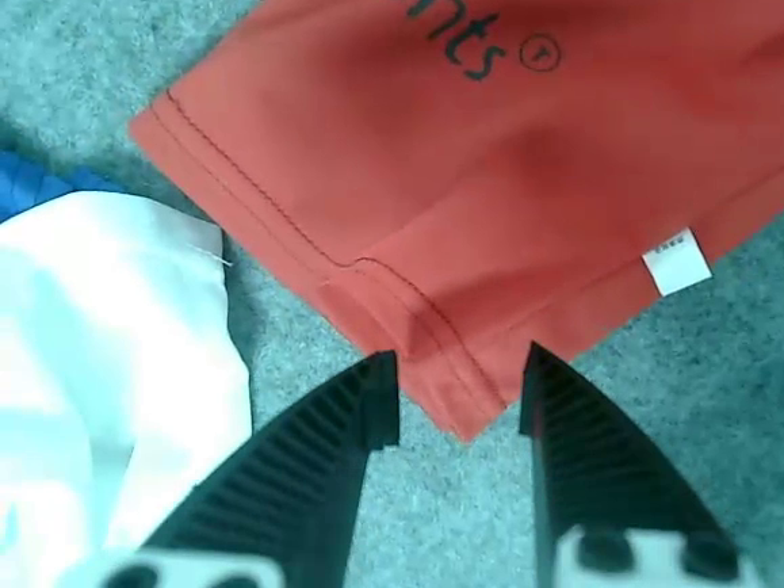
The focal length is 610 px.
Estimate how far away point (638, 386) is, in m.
0.203
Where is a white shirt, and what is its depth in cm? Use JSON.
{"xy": [109, 371], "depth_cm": 19.1}
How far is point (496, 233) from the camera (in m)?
0.184
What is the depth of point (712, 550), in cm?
7.6
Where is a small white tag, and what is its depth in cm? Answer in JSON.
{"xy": [674, 263], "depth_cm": 18.7}
